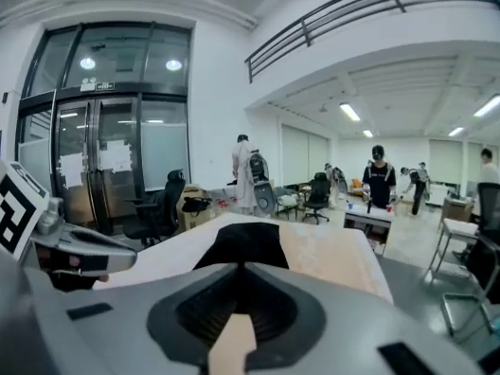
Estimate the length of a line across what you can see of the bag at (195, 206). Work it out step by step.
True size ~ 33.8 cm
Edges: (183, 205), (207, 207)
Size in pixels = sqrt((207 - 183)**2 + (207 - 205)**2) = 24 px
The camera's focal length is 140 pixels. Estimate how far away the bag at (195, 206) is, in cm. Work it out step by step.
Distance from the camera = focal length * true size / size in pixels = 140 * 33.8 / 24 = 197.2 cm
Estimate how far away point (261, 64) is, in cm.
241.5
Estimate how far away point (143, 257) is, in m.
0.388
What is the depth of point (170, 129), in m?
2.424
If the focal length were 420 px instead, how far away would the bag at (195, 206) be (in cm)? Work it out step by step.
Distance from the camera = focal length * true size / size in pixels = 420 * 33.8 / 24 = 591.5 cm
